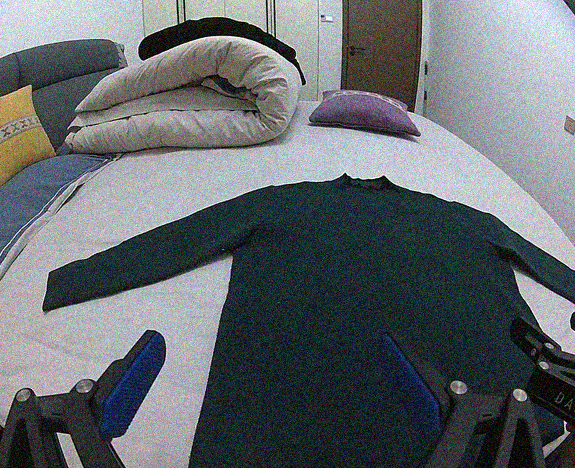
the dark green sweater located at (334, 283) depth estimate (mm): 299
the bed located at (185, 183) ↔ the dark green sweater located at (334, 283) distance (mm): 395
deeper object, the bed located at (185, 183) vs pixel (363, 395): bed located at (185, 183)
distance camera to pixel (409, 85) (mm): 2514
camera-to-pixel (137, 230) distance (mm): 389
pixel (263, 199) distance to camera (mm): 458
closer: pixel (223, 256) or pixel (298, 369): pixel (298, 369)
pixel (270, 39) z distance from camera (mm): 817
